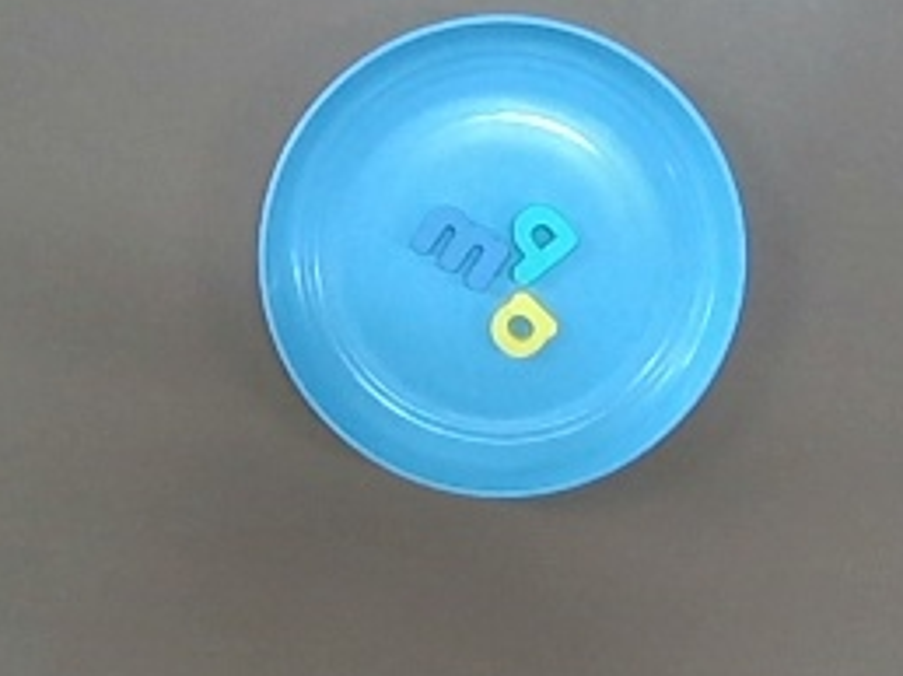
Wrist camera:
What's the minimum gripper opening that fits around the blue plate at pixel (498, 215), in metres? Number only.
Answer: 0.196
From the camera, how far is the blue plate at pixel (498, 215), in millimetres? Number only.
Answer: 565
